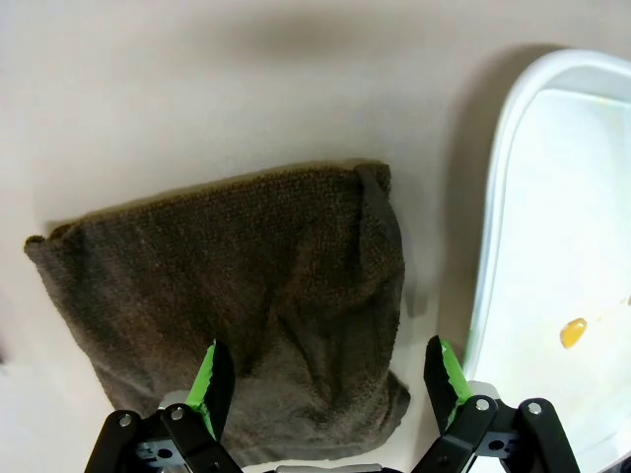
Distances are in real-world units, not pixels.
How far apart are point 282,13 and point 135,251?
0.340 ft

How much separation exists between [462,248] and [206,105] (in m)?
0.117

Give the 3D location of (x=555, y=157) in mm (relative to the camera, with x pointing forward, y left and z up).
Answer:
(128, -103, 37)

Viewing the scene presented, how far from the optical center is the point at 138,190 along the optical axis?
128 mm

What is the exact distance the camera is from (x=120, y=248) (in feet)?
0.418

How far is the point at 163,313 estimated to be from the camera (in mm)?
140

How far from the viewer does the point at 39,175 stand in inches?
4.77

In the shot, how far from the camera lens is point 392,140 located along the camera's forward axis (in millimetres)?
126

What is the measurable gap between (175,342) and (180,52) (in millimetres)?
118

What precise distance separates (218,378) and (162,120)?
0.315 ft

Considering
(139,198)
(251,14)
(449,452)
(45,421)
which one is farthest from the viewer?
(45,421)

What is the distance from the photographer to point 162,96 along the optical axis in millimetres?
115

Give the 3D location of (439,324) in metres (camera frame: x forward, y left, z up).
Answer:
(0.160, -0.058, -0.039)

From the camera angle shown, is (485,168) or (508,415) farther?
(485,168)

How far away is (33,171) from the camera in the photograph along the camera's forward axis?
120mm

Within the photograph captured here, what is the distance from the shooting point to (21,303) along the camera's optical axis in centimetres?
14.6

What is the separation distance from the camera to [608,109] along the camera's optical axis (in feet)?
0.392

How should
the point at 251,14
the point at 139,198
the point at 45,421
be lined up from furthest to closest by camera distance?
1. the point at 45,421
2. the point at 139,198
3. the point at 251,14

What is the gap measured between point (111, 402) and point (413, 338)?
169 mm

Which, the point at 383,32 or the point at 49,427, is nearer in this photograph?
the point at 383,32

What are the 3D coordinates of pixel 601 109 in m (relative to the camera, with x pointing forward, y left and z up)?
(0.119, -0.132, 0.061)

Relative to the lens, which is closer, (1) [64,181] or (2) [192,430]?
(2) [192,430]

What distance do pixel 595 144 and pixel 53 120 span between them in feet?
0.779
